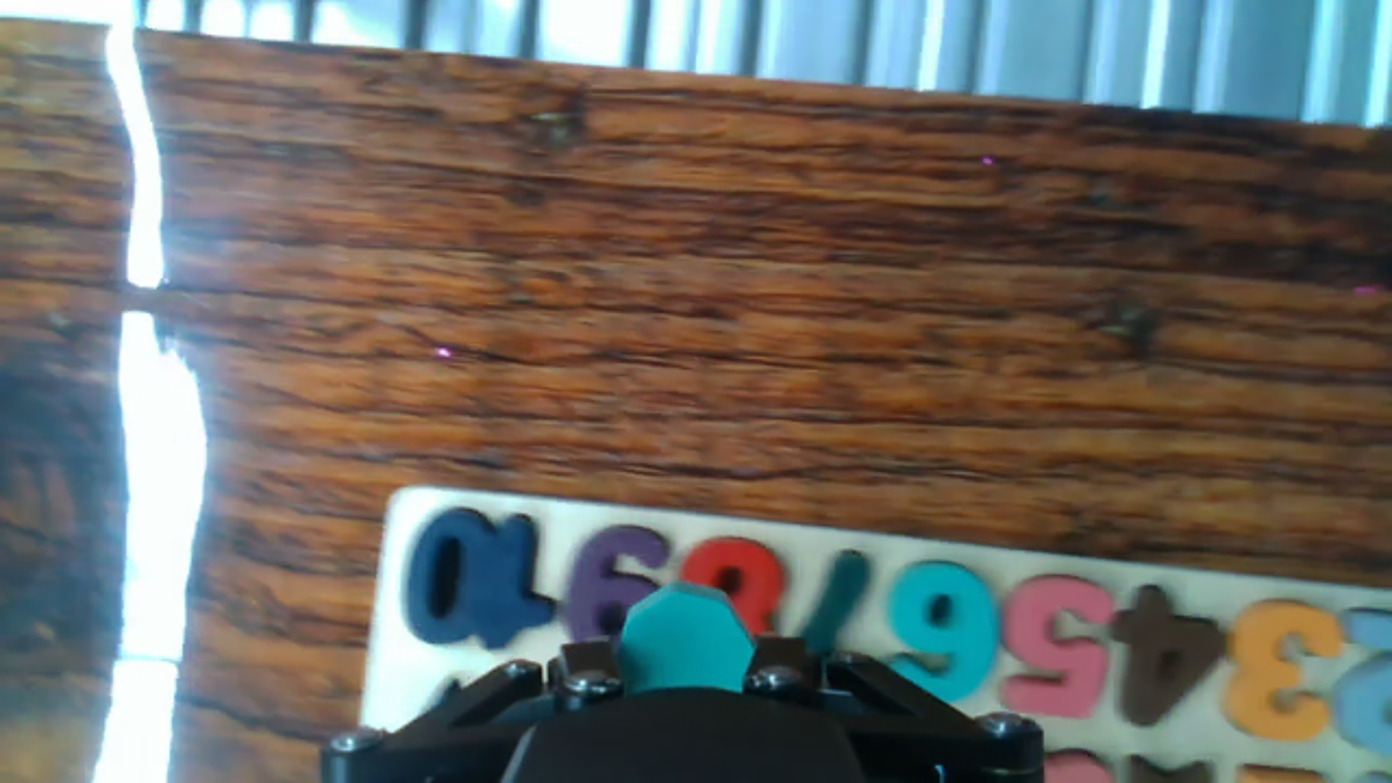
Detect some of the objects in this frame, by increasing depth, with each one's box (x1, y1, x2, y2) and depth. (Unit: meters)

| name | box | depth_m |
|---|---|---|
| colorful number puzzle piece | [1000, 576, 1114, 720] | 0.333 |
| colorful number puzzle piece | [563, 526, 668, 642] | 0.334 |
| colorful number puzzle piece | [1225, 600, 1344, 742] | 0.334 |
| colorful number puzzle piece | [679, 537, 785, 635] | 0.334 |
| white number puzzle board | [363, 487, 1392, 783] | 0.334 |
| colorful number puzzle piece | [1111, 585, 1227, 726] | 0.335 |
| colorful number puzzle piece | [800, 550, 870, 655] | 0.335 |
| colorful number puzzle piece | [405, 509, 552, 650] | 0.337 |
| colorful number puzzle piece | [890, 561, 998, 703] | 0.337 |

